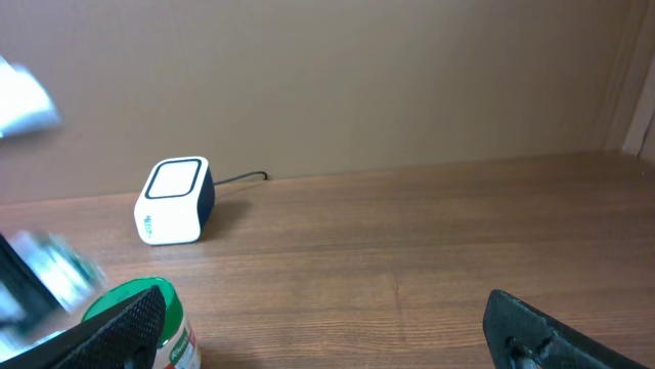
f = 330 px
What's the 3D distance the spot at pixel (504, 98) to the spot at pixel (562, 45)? 115 millimeters.
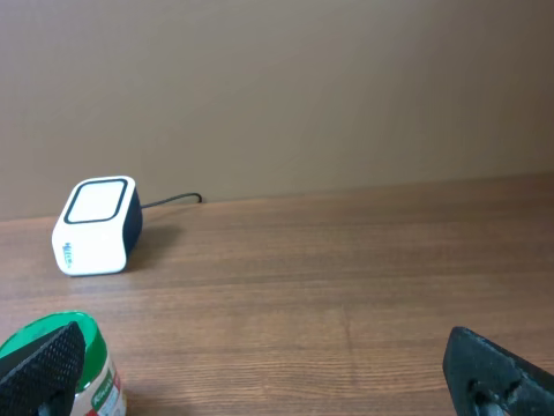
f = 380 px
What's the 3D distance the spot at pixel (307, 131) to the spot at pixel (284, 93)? 70 millimeters.
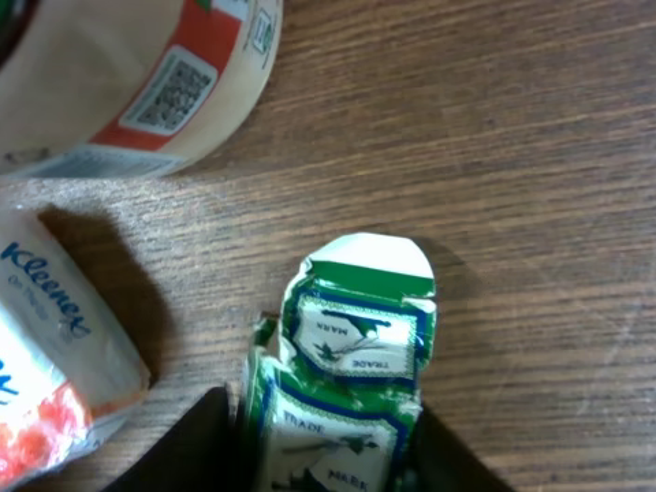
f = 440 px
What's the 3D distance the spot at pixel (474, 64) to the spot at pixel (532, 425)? 75 millimeters.
